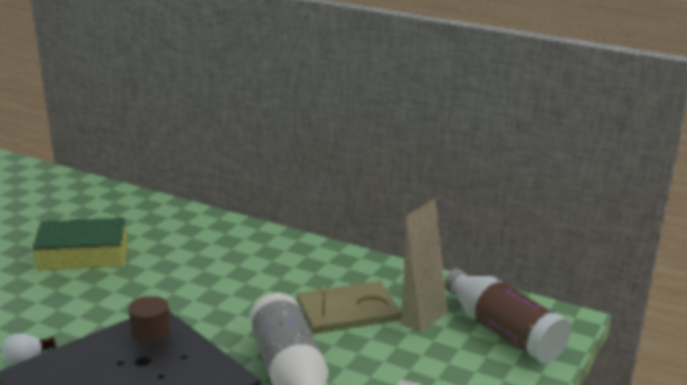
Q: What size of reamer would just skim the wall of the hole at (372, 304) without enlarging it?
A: 1.5 inches
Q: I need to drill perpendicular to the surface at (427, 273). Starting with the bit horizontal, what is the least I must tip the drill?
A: 11°
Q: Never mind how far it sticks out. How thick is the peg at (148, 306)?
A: 1.7 inches
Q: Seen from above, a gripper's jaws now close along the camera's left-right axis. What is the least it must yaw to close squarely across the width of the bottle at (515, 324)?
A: 38°
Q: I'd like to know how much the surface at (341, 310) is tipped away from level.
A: 1°
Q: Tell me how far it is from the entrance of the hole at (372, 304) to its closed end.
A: 0.2 inches
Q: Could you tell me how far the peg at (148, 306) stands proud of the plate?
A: 1.3 inches
